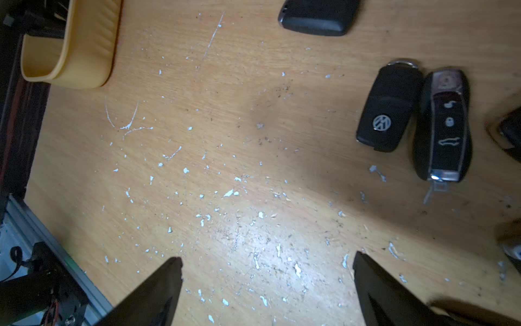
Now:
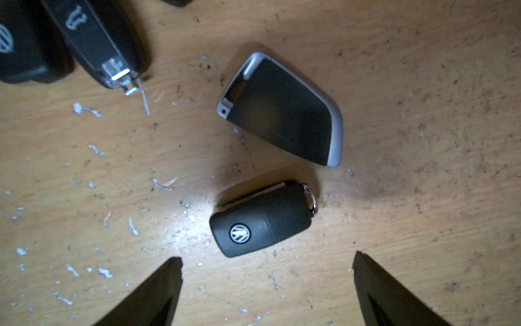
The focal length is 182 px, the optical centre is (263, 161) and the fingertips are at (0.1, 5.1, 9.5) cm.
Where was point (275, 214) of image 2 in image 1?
out of view
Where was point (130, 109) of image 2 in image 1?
[410, 191]
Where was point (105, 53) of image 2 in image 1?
[447, 165]
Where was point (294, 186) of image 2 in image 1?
out of view
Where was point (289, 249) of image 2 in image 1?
out of view
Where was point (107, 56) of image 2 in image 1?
[447, 167]
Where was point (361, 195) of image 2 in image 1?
out of view
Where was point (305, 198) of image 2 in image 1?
out of view
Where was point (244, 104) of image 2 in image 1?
out of view
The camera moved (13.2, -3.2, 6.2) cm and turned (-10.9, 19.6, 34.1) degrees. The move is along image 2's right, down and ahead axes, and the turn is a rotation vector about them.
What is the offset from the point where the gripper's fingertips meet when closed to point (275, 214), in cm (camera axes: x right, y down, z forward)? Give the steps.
In image 1: out of view, so can't triangulate
Estimated depth ≈ 11.0 cm
Right of the camera ≈ 0.7 cm
Down from the camera ≈ 3.0 cm
From the fingertips = (right, down, depth) − fingertips = (0.7, 3.0, 11.0) − (0.1, 5.1, 9.5) = (0.6, -2.1, 1.5) cm
If I closed now, would that point be between the fingertips? no
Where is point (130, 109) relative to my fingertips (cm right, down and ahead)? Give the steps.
In image 1: (410, 191)
Lens distortion: small
With the camera's turn undone = (410, 191) rotated by (10.9, -19.6, -34.1) degrees = (316, 98)
Disparity in x = 316 − 130 = 186 px
Pixels from centre = 316 − 263 = 53 px
Depth = (focal length × move right − pixels from centre × move ahead) ÷ disparity = (182 × 13.2 − 53 × 6.2) ÷ 186 = (2402.4 − 328.6) ÷ 186 = 2073.8 ÷ 186 = 11.1 cm
Right of the camera ≈ -8.2 cm
Down from the camera ≈ -2.9 cm
From the fingertips = (right, down, depth) − fingertips = (-8.2, -2.9, 11.1) − (0.1, 5.1, 9.5) = (-8.3, -8.0, 1.6) cm
If I closed now, would that point be between the fingertips? no
